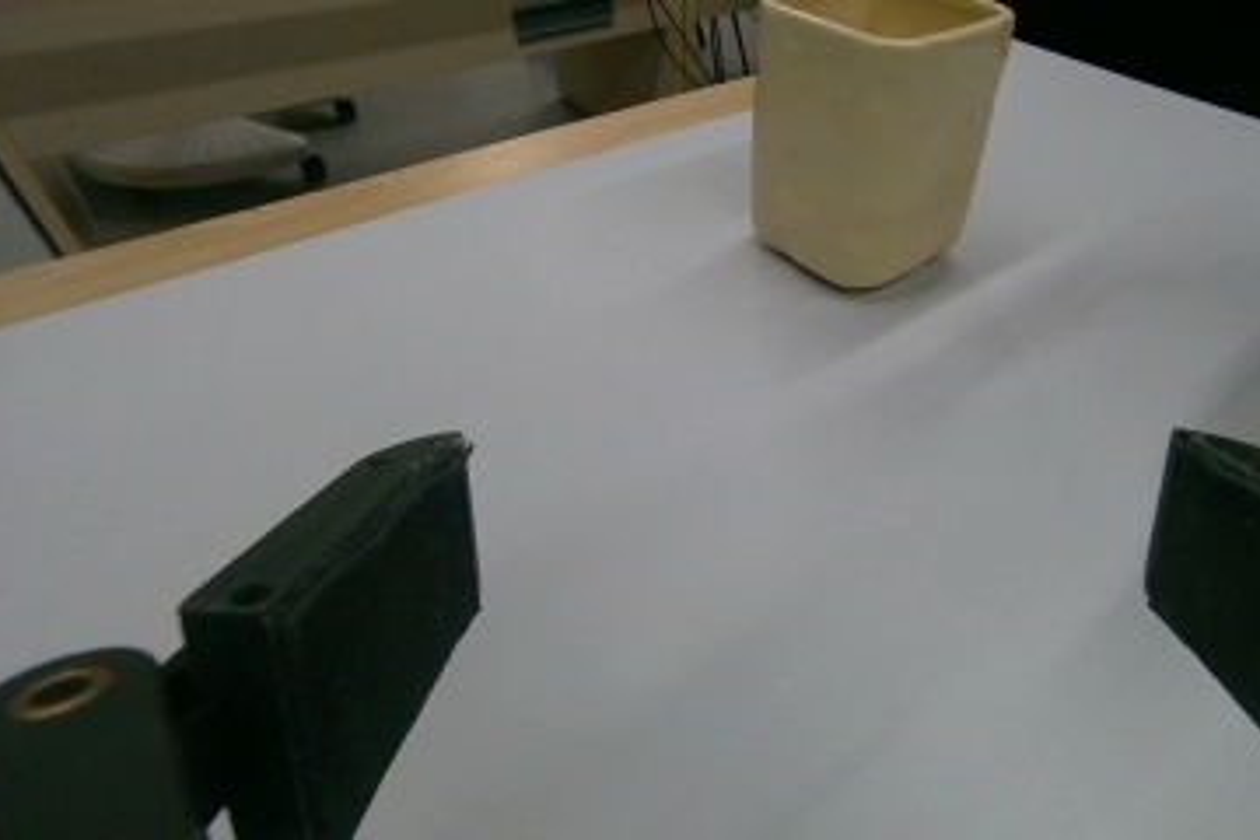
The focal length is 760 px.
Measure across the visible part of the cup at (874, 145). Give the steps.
Physical size ≈ 9.9 cm
Edges: (754, 145), (985, 145)
Size in the image = 985 − 754 = 231 px
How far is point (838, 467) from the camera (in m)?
0.27
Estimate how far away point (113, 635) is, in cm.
21.4
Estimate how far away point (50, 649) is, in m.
0.21
